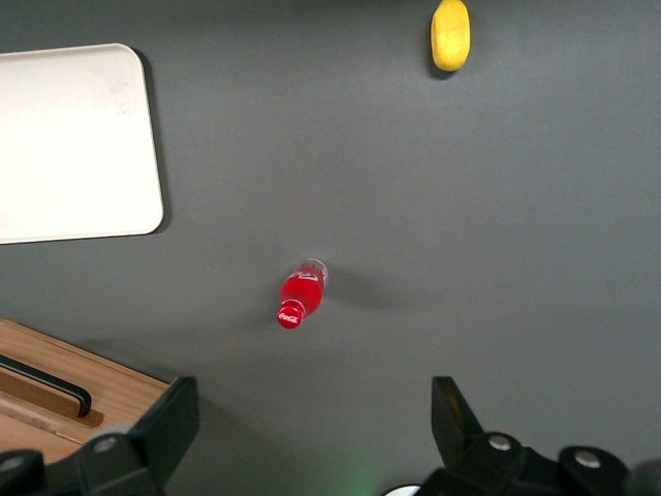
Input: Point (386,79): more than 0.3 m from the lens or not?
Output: Yes
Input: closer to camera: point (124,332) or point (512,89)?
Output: Point (512,89)
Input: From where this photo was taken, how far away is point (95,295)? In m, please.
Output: 0.636 m
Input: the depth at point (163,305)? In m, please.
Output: 0.635 m
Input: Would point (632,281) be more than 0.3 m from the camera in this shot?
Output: Yes
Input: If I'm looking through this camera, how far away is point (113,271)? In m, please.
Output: 0.628 m
